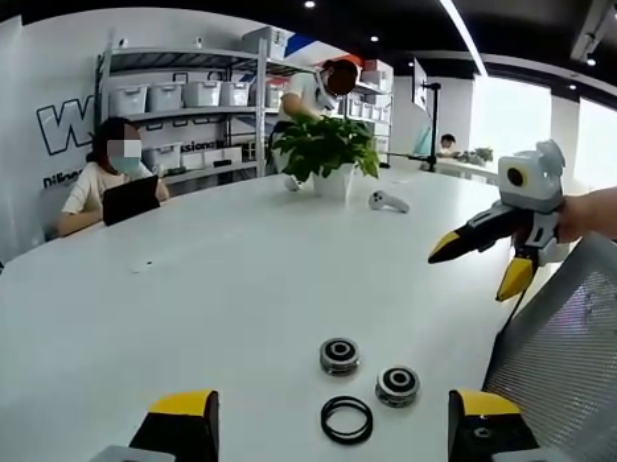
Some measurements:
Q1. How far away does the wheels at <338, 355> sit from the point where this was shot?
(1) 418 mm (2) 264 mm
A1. (2)

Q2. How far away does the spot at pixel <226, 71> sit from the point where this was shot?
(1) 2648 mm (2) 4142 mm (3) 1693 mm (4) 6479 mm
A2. (1)

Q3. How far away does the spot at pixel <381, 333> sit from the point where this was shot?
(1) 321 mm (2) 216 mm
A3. (1)

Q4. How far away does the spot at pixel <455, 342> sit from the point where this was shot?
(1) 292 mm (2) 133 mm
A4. (1)

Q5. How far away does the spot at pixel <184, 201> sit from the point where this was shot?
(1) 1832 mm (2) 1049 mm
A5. (2)

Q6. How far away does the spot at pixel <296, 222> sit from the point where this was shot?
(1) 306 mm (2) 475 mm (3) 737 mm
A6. (3)

